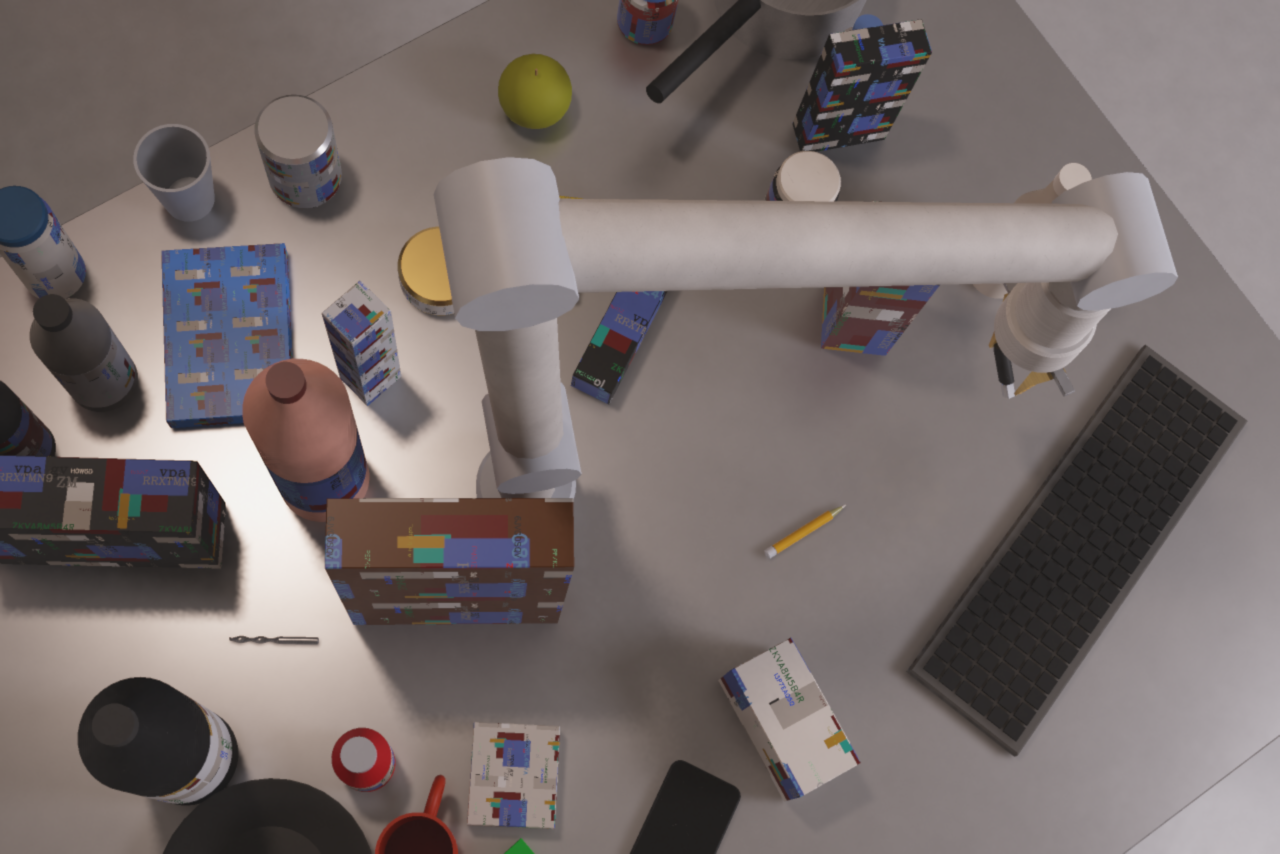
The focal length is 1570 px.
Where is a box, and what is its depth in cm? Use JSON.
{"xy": [788, 720], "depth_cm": 141.8}
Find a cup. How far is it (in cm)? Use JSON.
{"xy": [176, 168], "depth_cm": 156.7}
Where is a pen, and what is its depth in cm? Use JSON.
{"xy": [802, 532], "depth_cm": 154.0}
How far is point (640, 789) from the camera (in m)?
1.47
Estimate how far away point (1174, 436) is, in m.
1.60
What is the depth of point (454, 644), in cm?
148.6
